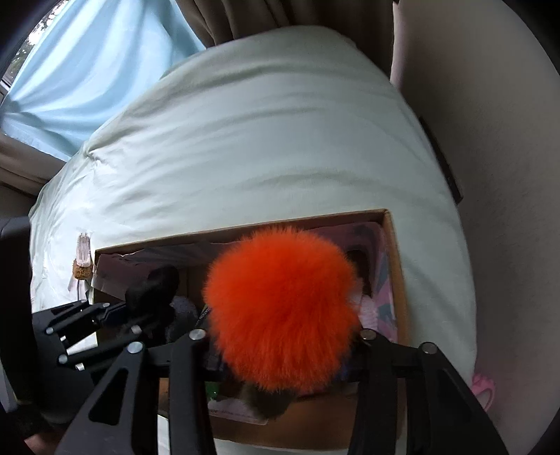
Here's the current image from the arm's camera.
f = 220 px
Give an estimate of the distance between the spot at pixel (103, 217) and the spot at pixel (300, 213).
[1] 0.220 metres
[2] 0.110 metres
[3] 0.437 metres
3

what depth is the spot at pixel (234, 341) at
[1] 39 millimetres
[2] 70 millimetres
2

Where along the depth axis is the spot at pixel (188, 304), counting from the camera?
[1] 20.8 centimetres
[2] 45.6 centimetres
1

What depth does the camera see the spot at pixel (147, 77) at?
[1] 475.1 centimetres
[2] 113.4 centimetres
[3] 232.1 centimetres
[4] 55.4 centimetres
4

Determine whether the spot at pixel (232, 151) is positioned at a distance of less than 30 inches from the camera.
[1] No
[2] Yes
2

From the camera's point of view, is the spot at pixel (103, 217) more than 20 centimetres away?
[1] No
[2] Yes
2

